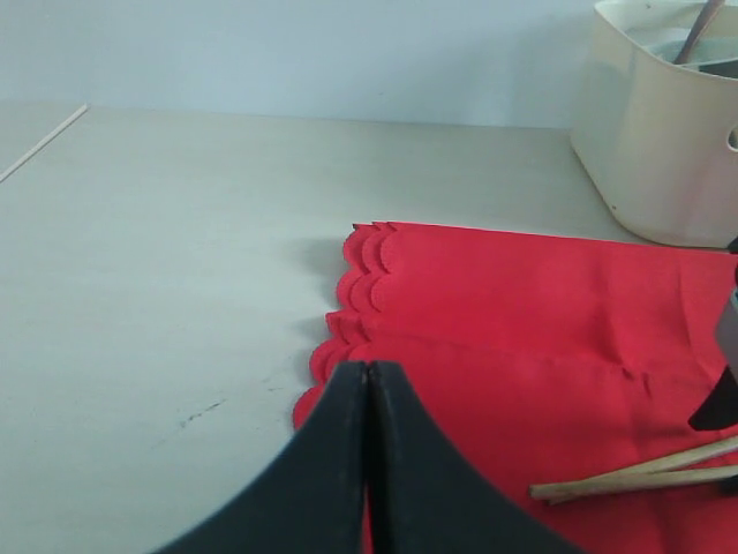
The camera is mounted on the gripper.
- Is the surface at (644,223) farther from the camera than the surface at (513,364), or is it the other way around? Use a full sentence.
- Of the surface at (644,223) and the surface at (513,364), the more distant from the viewpoint is the surface at (644,223).
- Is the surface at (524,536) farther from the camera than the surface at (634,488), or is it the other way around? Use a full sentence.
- Of the surface at (524,536) and the surface at (634,488), the more distant from the viewpoint is the surface at (634,488).
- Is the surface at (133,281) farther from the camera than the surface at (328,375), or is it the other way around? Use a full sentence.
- Of the surface at (133,281) and the surface at (328,375), the more distant from the viewpoint is the surface at (133,281).
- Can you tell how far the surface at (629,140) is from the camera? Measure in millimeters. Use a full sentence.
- Measured from the camera, the surface at (629,140) is 454 mm away.
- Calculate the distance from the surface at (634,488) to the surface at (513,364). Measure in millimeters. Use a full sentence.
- Measured in 3D, the distance from the surface at (634,488) to the surface at (513,364) is 92 mm.
